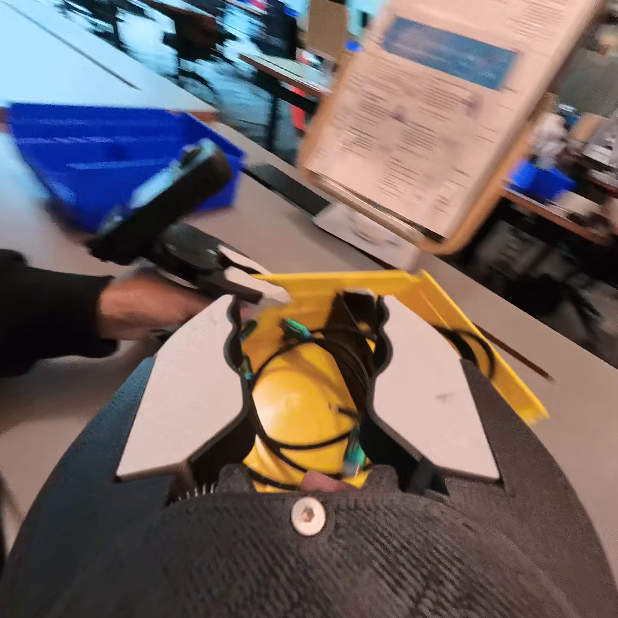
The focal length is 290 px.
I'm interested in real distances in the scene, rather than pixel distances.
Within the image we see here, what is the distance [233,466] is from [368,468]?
0.921 feet

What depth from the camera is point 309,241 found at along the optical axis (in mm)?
584

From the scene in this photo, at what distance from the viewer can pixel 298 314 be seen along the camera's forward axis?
363mm

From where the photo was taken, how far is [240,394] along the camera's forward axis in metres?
0.077

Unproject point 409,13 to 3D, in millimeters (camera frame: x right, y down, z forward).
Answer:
(161, -478, 479)

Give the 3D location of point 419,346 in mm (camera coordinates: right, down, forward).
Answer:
(36, 12, 95)

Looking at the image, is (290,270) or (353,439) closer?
(353,439)

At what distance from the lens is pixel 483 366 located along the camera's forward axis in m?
0.340

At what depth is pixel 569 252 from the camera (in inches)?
67.20

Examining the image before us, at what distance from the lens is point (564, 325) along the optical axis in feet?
6.795

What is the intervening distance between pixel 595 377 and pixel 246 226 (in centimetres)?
70.8

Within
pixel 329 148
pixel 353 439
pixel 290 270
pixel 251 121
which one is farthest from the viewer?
pixel 251 121

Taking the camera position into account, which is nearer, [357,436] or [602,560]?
[602,560]

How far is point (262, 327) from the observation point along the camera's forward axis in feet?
1.141

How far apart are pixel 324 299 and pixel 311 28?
2133 mm

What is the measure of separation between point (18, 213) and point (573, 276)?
2.311 meters

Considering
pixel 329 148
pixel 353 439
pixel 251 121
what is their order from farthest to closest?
pixel 251 121 → pixel 329 148 → pixel 353 439

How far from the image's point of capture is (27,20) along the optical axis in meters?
1.021

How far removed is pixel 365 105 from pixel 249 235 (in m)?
0.304

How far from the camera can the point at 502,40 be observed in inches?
17.41

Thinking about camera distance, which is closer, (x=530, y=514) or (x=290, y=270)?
(x=530, y=514)

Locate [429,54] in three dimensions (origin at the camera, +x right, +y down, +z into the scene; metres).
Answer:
(0.192, -0.407, 0.473)

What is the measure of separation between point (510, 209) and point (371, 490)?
1886 millimetres
